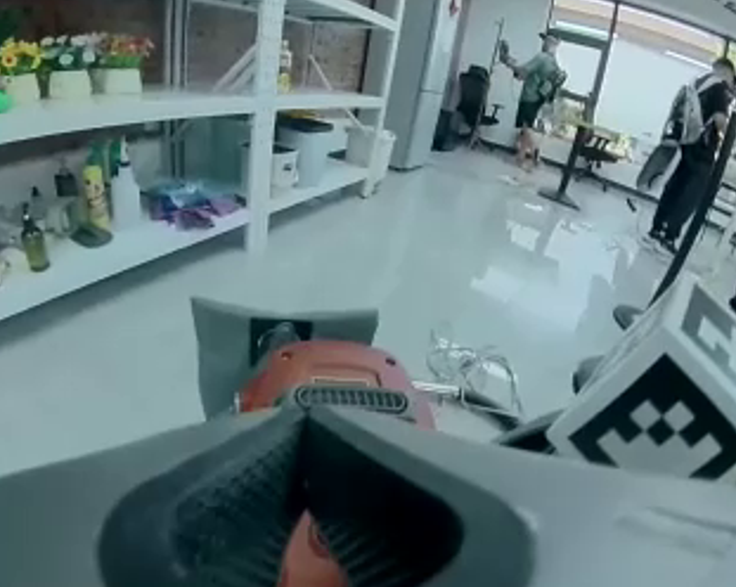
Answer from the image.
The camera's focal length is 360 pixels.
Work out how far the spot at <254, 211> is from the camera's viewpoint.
123.9 centimetres

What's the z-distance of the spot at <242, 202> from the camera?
134.9 centimetres

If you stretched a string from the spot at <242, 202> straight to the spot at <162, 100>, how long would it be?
59.1 centimetres

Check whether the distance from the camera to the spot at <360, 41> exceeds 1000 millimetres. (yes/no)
Yes

